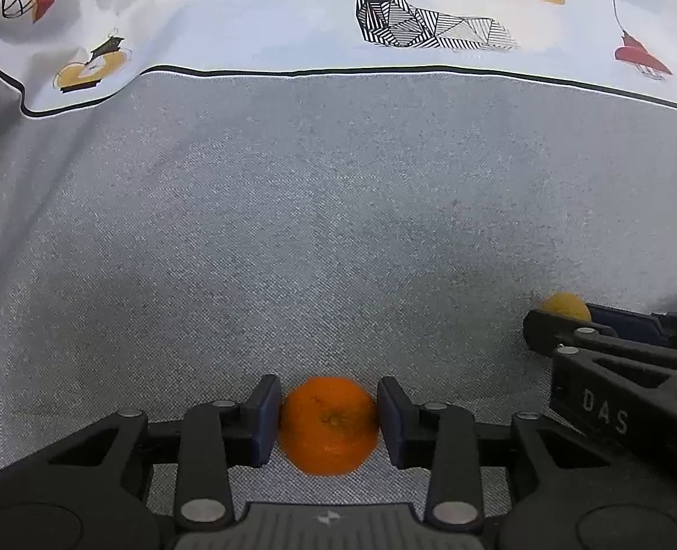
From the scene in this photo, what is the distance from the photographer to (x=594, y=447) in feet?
0.25

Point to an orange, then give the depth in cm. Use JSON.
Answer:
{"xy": [329, 436], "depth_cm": 13.1}

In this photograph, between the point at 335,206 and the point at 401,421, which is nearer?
the point at 401,421

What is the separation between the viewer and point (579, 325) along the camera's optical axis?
150mm

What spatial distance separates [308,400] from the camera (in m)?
0.14

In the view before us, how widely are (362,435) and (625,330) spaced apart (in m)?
0.12

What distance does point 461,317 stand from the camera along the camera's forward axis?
19.4 cm

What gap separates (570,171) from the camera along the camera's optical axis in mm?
233

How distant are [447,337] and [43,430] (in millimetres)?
193

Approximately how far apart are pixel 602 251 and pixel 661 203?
0.260 feet

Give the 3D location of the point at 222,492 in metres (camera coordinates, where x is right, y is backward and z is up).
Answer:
(-0.020, -0.065, -0.037)

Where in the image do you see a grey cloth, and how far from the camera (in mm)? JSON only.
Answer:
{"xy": [285, 219], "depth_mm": 206}

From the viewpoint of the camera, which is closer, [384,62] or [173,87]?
[173,87]

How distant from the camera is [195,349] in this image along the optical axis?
17.8 centimetres

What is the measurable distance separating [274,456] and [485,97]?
243 millimetres

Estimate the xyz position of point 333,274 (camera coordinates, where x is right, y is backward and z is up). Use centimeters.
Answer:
(-0.2, -19.7, 0.0)

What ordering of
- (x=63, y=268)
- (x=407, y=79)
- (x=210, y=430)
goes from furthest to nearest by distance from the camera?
1. (x=407, y=79)
2. (x=63, y=268)
3. (x=210, y=430)

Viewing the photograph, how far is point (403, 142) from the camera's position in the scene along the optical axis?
0.761 ft

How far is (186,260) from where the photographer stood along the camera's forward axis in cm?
19.4
